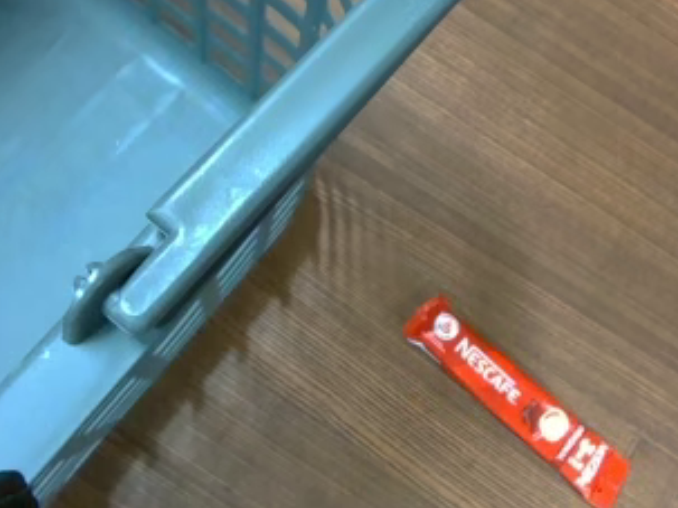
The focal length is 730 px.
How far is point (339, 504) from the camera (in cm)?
40.1
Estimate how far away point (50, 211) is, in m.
0.40
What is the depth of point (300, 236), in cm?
43.6
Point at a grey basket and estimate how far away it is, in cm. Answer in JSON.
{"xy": [23, 39], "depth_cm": 41.6}
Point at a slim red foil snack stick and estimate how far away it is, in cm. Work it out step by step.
Position in the image: (589, 464)
Edges: (419, 312), (619, 491)
Span in the image = √((619 - 419)² + (491 - 312)²) = 268 px
Actual span ≈ 15.6 cm
Depth = focal length × actual span / span in the image = 730 × 15.6 / 268 = 42.5 cm
